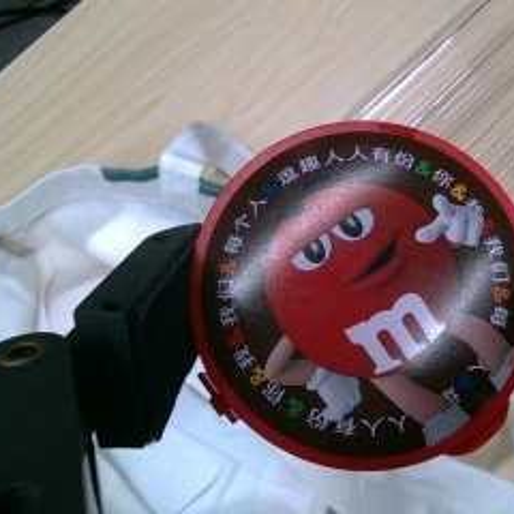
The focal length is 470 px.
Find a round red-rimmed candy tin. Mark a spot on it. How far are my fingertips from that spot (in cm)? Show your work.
Where the fingertips would meet: at (369, 265), depth ≈ 11.2 cm
Round red-rimmed candy tin: at (363, 303), depth ≈ 8.7 cm
Ahead = object depth - fingertip depth = 8.7 - 11.2 = -2.5 cm
Right of the fingertips ≈ -0.3 cm
Down from the fingertips ≈ 0.7 cm
Distance = √(ahead² + right² + down²) = √((-2.5)² + (-0.3)² + 0.7²) = 2.6 cm
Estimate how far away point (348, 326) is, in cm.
8.7
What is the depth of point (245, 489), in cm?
29.3
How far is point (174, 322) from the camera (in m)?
0.08
